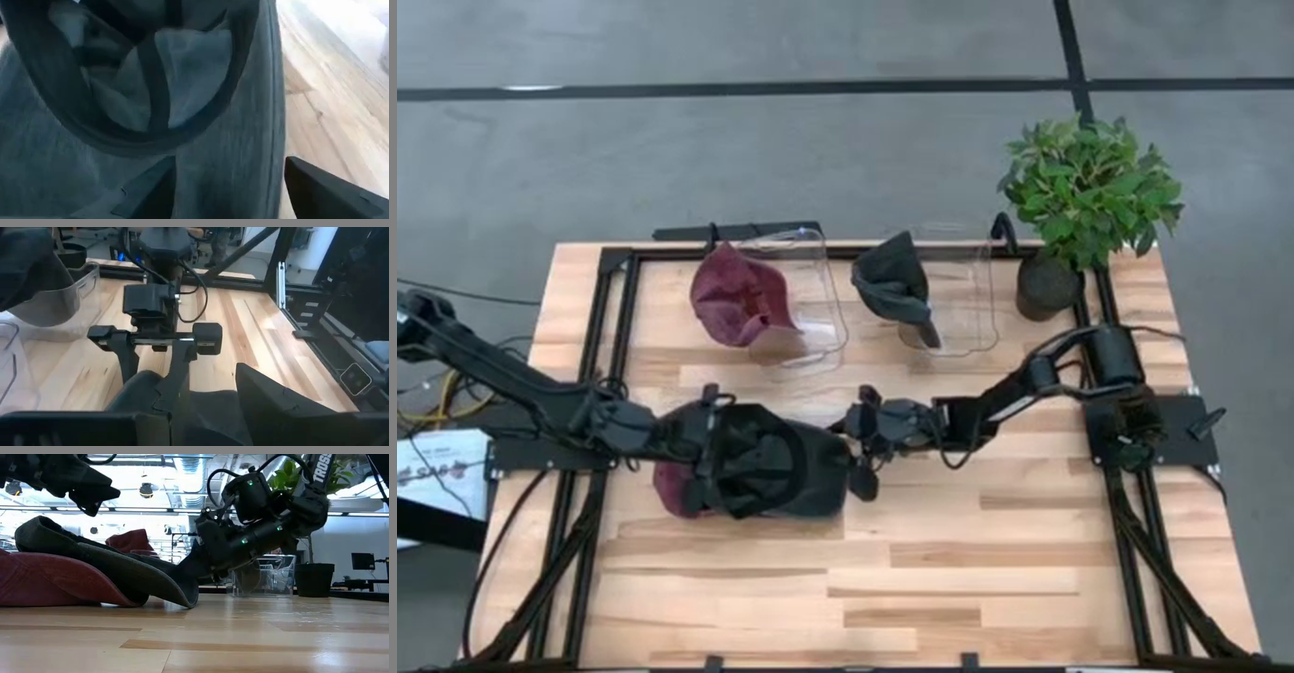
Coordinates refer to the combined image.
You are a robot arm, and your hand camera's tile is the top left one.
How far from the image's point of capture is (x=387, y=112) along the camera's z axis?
154mm

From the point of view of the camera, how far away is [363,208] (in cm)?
5.9

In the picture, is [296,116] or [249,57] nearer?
[249,57]

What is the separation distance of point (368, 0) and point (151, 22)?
232 millimetres

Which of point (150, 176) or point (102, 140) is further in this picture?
point (102, 140)

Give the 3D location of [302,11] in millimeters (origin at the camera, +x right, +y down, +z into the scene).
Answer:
(119, -108, 274)

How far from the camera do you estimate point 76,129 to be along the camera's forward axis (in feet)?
0.488

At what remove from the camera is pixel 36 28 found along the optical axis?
172 mm

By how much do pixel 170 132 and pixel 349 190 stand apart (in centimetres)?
10.5

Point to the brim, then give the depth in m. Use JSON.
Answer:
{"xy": [222, 175], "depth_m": 0.101}

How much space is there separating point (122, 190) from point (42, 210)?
0.076 meters

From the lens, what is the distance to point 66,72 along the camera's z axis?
0.164 m

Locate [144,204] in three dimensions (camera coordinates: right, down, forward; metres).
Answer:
(-0.013, 0.026, 0.067)

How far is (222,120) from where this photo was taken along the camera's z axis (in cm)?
11.9

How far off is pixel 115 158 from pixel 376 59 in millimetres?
208

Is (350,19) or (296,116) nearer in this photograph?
(296,116)

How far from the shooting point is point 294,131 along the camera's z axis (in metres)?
0.159

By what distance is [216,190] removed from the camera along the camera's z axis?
0.101m
